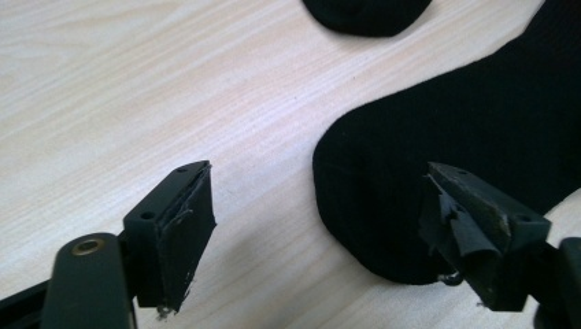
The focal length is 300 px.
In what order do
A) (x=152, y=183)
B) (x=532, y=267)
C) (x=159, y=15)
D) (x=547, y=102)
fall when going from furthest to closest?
1. (x=159, y=15)
2. (x=547, y=102)
3. (x=152, y=183)
4. (x=532, y=267)

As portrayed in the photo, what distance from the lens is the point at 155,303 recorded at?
6.8cm

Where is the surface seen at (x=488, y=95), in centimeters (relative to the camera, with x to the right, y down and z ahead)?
(10.2, -3.6, 15.3)

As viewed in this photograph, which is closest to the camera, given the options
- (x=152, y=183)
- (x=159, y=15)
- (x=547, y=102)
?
(x=152, y=183)

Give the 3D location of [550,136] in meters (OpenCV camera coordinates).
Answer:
(0.125, -0.014, 0.143)

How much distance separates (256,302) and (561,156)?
0.499ft

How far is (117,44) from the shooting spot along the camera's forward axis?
0.540 feet

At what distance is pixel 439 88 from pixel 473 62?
0.032m

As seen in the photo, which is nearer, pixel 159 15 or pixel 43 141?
pixel 43 141

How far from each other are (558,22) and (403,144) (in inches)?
5.33

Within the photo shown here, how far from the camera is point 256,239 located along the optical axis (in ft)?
0.399

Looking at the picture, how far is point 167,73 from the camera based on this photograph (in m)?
0.157

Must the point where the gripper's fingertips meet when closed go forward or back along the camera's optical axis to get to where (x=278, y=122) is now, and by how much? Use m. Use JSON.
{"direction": "forward", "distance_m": 0.032}

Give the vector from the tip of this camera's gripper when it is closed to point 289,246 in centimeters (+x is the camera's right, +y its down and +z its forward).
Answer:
(-1.0, 2.6, 0.7)

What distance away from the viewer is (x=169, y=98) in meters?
0.150

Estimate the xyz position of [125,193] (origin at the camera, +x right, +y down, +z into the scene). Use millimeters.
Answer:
(-72, 13, 128)

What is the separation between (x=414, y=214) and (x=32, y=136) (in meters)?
0.178

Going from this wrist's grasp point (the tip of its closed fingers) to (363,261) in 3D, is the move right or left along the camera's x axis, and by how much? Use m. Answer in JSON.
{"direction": "right", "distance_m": 0.019}

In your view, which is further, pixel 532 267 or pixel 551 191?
pixel 551 191

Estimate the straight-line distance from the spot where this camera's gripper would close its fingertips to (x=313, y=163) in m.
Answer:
0.023

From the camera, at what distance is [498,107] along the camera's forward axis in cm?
14.9

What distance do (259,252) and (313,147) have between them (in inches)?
2.11

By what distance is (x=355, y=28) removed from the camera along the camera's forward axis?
168 mm

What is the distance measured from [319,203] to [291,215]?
0.013m

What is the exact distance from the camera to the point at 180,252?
0.244 ft

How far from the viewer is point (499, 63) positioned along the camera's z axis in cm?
16.2

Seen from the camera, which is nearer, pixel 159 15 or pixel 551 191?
pixel 551 191
